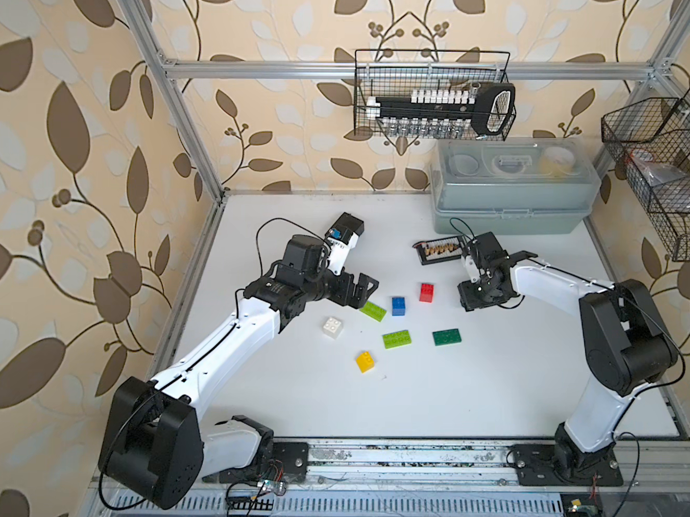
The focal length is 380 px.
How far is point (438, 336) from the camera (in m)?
0.919
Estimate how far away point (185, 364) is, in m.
0.463
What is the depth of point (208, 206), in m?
1.257
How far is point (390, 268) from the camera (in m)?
1.139
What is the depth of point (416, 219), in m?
1.157
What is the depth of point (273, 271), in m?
0.651
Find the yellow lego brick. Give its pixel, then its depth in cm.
(364, 358), 86.9 cm
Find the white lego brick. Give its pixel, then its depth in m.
(332, 327), 0.904 m
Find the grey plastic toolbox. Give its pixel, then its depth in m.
(479, 185), 0.960 m
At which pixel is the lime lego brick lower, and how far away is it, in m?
(396, 339), 0.916 m
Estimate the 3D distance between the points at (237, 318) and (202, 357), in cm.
7.3
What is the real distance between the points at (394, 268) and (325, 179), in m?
0.366
